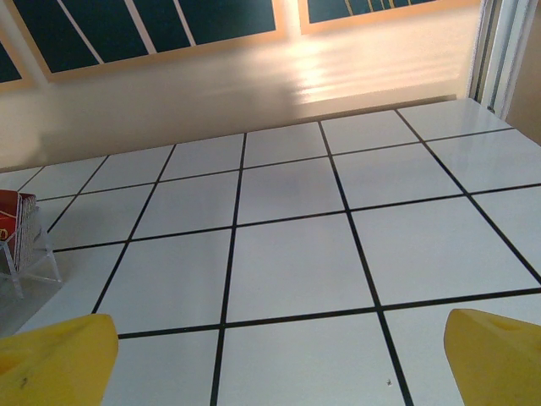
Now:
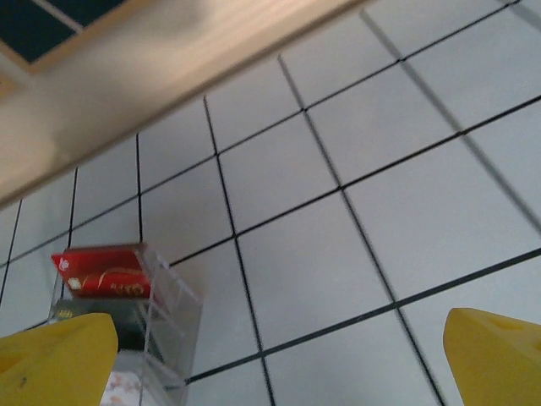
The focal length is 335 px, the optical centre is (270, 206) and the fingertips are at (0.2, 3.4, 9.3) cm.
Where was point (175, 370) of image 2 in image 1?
out of view
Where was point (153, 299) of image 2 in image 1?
[8, 243]
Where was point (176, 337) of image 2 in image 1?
[12, 297]
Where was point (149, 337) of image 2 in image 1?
out of view
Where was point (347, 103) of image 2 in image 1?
[282, 173]
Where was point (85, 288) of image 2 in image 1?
out of view
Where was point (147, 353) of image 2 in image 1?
out of view
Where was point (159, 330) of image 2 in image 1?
out of view
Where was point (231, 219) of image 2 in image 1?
[134, 228]
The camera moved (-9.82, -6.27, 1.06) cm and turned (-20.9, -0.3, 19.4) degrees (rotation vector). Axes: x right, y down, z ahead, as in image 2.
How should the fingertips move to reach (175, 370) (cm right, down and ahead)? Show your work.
Same point in image 1: out of view, so can't triangulate
Estimated depth ≈ 25.1 cm
Right of the camera = (x − centre x) × depth / focal length = (175 − 270) × 25.1 / 335 = -7.1 cm
Down from the camera = (y − centre y) × depth / focal length = (370 − 206) × 25.1 / 335 = 12.3 cm
Offset = (right, down, depth) − fingertips = (-7.1, 12.3, 25.1) − (0.2, 3.4, 9.3) = (-7.3, 8.9, 15.8) cm
Is that point where the fingertips would close? no
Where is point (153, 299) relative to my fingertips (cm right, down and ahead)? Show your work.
Same point in image 1: (8, 243)
Lens distortion: small
Corrected for the turn = (8, 243) rotated by (20.9, 0.3, -19.4) degrees = (22, 206)
Parallax in x = 22 − 153 = -131 px
Pixels from centre = 22 − 270 = -248 px
Depth = (focal length × move right − pixels from centre × move ahead) / parallax = (335 × (-9.82) − (-248) × 1.06) / (-131) = (-3289.7 − (-262.88)) / (-131) = -3026.82 / (-131) = 23.1 cm
Right of the camera = (x − centre x) × depth / focal length = (153 − 270) × 23.1 / 335 = -8.1 cm
Down from the camera = (y − centre y) × depth / focal length = (299 − 206) × 23.1 / 335 = 6.4 cm
Offset = (right, down, depth) − fingertips = (-8.1, 6.4, 23.1) − (0.2, 3.4, 9.3) = (-8.3, 3.0, 13.8) cm
Is that point where the fingertips would close? no
